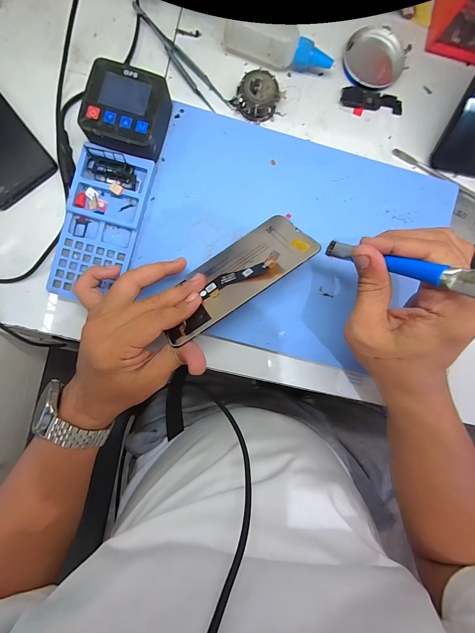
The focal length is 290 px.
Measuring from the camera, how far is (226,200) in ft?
0.99

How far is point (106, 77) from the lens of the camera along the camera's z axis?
0.27 metres

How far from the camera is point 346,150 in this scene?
32.1cm

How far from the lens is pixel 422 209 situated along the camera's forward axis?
12.29 inches

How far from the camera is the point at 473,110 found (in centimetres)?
28.5

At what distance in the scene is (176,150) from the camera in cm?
30.2

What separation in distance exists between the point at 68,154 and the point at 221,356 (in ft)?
0.83

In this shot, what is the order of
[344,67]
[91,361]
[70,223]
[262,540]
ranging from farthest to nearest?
[344,67], [70,223], [262,540], [91,361]

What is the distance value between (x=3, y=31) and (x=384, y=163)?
0.42 metres

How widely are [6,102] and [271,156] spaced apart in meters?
0.27

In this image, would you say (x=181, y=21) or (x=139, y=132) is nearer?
(x=139, y=132)

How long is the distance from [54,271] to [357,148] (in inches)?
13.40

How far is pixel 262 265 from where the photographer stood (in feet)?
0.88

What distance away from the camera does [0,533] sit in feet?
0.84

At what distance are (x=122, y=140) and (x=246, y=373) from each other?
0.826 feet

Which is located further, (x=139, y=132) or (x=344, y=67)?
(x=344, y=67)

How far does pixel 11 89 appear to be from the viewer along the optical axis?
0.968 ft

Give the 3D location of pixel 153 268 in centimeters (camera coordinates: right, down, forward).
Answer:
(-7.5, -4.3, 26.3)

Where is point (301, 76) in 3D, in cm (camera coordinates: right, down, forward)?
(6.9, -26.0, 31.9)

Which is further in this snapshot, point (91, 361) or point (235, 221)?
point (235, 221)

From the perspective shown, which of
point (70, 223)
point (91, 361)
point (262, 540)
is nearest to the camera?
point (91, 361)

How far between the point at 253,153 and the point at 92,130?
15.4cm

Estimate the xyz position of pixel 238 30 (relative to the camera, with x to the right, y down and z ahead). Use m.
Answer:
(0.001, -0.281, 0.289)
